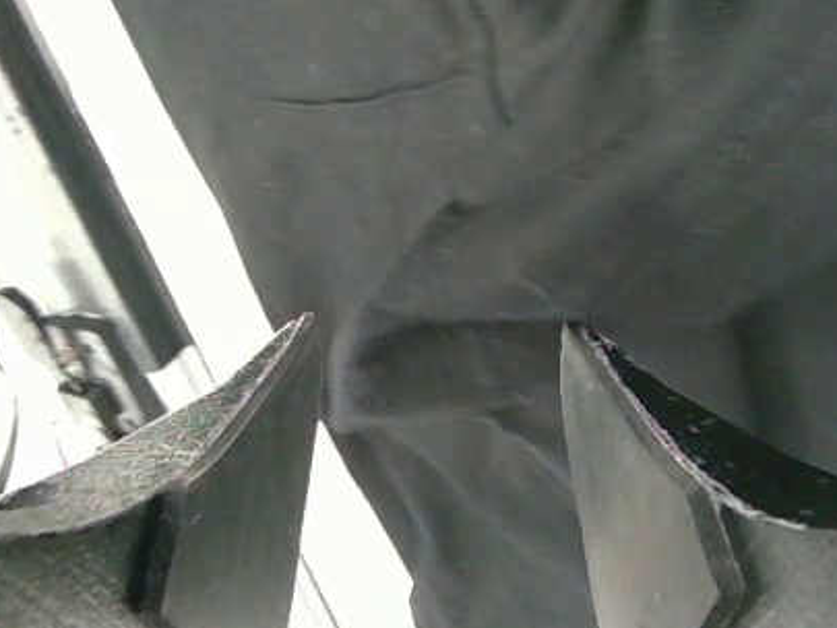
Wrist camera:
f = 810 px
end effector tip to the black cloth located at column 474, row 560 distance - 13.4 cm
